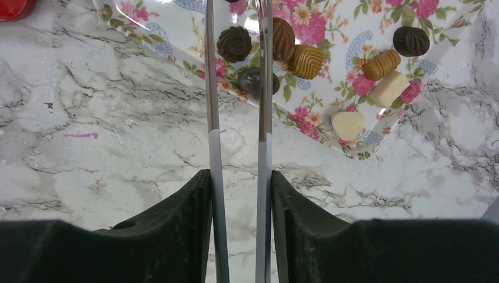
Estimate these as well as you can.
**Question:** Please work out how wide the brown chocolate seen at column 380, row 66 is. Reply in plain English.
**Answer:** The span of the brown chocolate seen at column 380, row 66 from edge to edge is 1.9cm.

